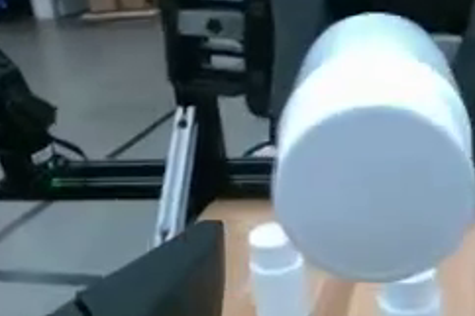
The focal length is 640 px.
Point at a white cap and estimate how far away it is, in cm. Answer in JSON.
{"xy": [373, 183], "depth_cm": 9.7}
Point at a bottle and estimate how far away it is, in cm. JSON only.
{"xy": [277, 267], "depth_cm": 44.7}
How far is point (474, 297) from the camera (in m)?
0.474
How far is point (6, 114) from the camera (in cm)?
68.9
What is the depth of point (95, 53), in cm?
499.7
